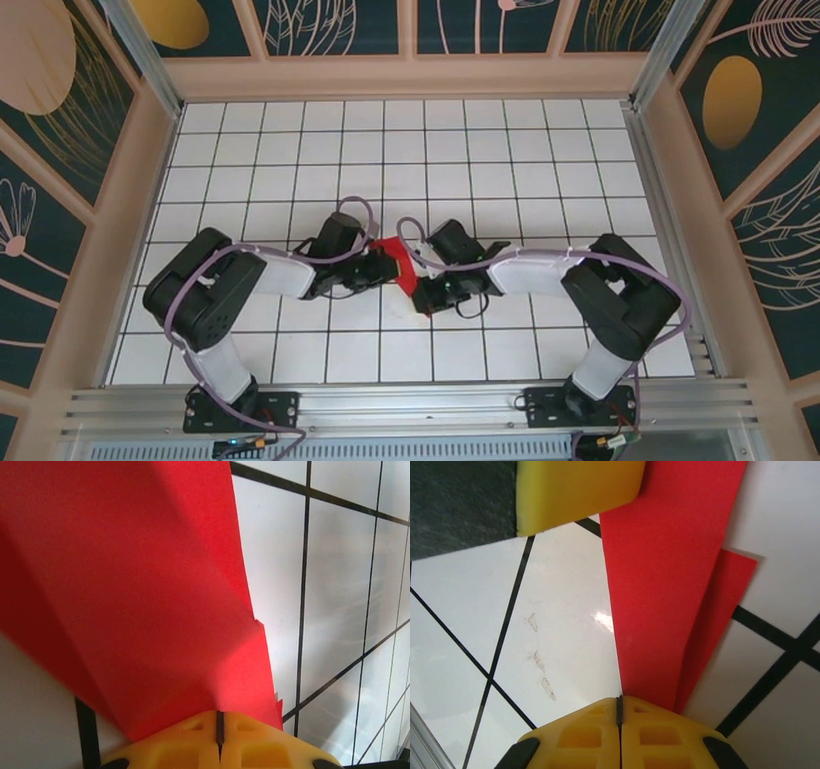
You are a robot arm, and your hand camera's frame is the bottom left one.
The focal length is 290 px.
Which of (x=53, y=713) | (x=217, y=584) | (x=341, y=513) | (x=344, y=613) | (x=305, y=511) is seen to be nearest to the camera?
(x=53, y=713)

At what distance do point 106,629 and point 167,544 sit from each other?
0.077 ft

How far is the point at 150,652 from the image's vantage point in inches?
2.74

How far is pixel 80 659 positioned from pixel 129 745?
0.03m

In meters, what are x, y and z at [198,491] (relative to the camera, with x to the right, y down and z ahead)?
(-0.002, -0.031, 0.074)

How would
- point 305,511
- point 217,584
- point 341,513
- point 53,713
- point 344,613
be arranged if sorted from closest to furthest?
point 53,713
point 217,584
point 305,511
point 341,513
point 344,613

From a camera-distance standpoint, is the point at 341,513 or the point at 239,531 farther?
the point at 341,513

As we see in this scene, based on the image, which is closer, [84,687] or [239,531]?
[84,687]

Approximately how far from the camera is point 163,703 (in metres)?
0.07

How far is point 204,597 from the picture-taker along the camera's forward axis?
0.261 feet

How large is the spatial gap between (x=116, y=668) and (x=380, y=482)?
0.21m

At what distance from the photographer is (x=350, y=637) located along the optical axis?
18.5 cm

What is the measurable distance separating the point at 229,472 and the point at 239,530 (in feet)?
0.05

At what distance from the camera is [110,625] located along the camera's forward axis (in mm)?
62

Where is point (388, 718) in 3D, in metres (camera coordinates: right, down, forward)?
(0.200, 0.112, 0.309)

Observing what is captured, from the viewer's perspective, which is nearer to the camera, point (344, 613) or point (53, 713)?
point (53, 713)

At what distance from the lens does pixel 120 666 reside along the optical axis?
6.5 cm

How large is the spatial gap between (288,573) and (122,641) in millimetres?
79

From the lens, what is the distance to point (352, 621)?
18.3 cm

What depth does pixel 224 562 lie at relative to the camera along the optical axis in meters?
0.09

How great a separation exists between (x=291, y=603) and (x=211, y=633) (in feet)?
0.18

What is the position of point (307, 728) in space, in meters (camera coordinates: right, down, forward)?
(0.055, 0.061, 0.154)

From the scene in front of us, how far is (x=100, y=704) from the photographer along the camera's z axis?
65mm
